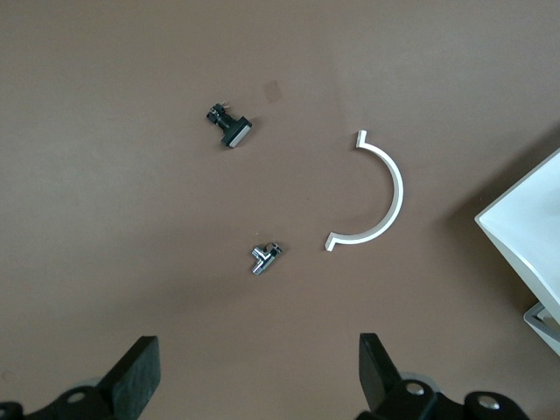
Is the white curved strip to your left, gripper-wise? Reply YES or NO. NO
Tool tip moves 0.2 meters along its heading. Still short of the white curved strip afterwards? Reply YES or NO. YES
